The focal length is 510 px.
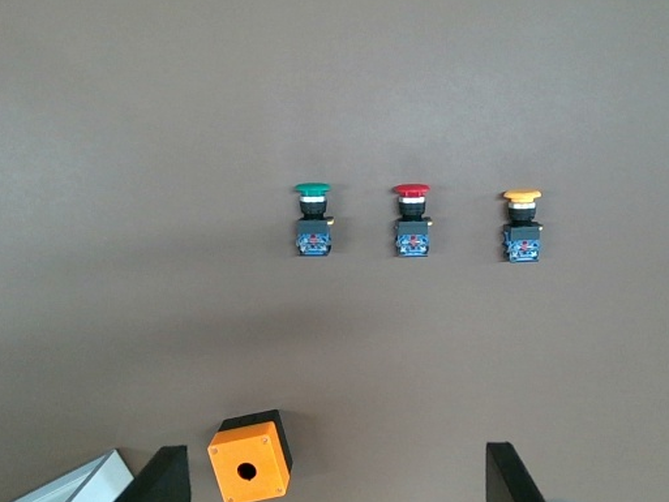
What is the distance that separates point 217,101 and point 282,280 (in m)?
0.210

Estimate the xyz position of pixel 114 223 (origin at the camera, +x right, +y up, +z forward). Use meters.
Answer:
(-0.249, 0.031, 0.592)

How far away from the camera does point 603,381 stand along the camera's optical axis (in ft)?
1.898

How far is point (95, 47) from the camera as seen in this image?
0.564 metres

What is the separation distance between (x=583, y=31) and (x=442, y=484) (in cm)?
54.9

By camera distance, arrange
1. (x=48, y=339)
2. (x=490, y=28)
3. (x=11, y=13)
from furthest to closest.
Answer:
(x=48, y=339)
(x=11, y=13)
(x=490, y=28)

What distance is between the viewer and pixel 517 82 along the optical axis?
1.759 feet

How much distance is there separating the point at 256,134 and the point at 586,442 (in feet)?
1.767

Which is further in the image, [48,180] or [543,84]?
[48,180]

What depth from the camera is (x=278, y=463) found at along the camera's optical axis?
1.845ft

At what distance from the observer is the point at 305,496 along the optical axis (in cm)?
62.8

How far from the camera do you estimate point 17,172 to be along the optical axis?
0.591m

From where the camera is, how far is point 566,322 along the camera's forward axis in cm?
57.1

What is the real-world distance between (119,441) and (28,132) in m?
0.377

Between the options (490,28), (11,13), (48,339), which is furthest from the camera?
(48,339)

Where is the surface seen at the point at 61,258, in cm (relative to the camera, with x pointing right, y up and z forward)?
(-31.4, -1.0, 60.3)

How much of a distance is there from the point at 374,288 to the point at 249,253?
0.489ft

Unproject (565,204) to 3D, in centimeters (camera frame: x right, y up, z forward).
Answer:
(26.0, 5.3, 55.1)

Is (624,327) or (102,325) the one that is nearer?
(624,327)

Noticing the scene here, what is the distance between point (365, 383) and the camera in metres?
0.600

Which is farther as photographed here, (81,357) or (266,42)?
(81,357)

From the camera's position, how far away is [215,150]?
1.875 feet

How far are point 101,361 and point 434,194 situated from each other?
442 millimetres
